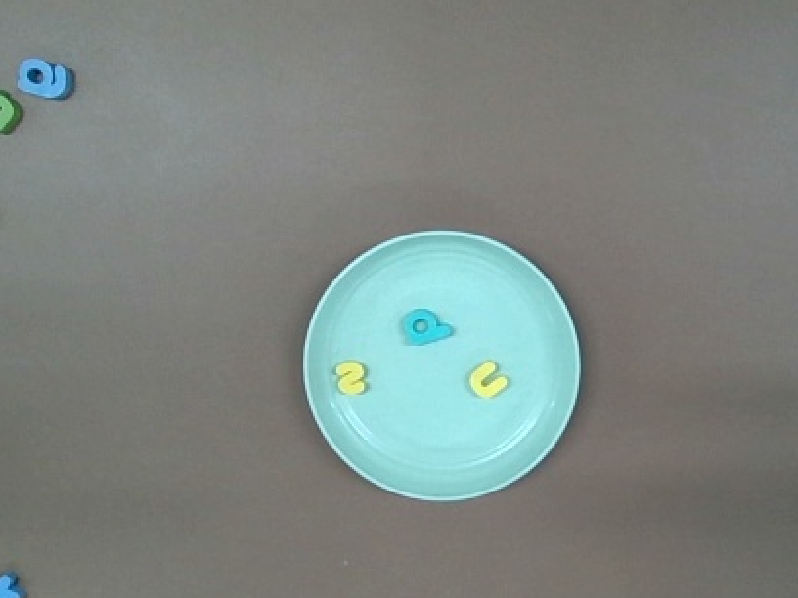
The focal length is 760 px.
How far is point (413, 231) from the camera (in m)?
0.553
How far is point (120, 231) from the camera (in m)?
0.556
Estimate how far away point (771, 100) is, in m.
0.531
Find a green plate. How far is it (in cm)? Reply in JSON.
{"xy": [448, 444], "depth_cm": 57.8}
